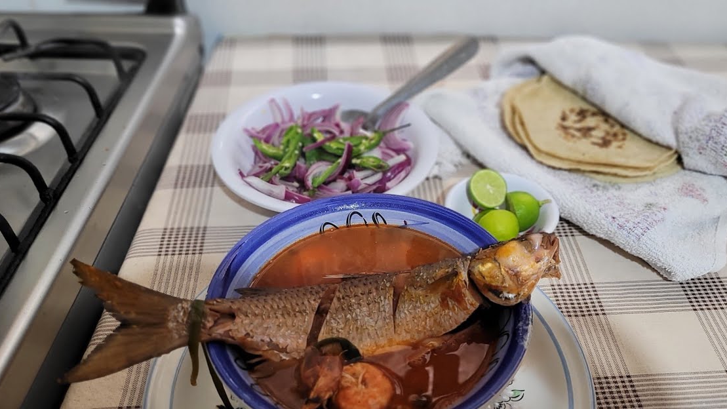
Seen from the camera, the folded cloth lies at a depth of 551 millimetres.
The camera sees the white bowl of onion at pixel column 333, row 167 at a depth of 531 millimetres.
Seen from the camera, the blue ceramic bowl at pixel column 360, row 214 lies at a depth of 418 millimetres.
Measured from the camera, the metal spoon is 580 millimetres away.
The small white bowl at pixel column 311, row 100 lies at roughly 592 millimetres from the camera.
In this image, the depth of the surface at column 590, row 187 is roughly 531 millimetres.
